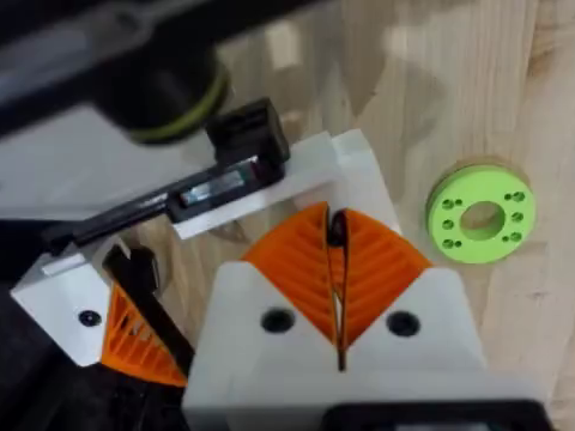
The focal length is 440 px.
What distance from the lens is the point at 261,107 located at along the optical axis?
0.195m

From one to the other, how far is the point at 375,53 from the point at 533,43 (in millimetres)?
115

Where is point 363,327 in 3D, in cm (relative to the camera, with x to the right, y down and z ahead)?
(2.5, 3.7, 14.3)

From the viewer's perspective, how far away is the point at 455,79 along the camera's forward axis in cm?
31.9

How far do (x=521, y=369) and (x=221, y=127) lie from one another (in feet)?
1.433

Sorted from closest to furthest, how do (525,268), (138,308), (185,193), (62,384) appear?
(185,193) < (138,308) < (62,384) < (525,268)

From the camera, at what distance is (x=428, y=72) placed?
0.318 m

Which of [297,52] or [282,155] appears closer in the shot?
[282,155]

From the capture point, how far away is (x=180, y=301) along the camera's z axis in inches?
17.44

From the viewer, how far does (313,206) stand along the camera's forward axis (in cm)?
19.4

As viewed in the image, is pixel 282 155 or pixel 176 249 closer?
pixel 282 155

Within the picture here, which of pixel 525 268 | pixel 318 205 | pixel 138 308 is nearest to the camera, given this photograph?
pixel 318 205

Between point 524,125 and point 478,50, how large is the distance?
0.236 feet

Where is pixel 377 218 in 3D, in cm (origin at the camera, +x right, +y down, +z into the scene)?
(4.0, 0.1, 19.0)

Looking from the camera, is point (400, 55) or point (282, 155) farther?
point (400, 55)

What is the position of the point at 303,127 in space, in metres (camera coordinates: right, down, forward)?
(0.013, -0.070, 0.347)

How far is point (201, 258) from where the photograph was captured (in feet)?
1.368

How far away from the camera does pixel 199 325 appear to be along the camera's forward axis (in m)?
0.456

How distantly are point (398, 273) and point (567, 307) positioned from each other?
13.69 inches

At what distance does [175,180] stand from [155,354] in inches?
4.63

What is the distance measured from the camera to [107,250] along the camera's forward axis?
0.215 m

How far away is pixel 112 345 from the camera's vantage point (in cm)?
23.1

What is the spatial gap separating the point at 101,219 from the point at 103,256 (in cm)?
4.0
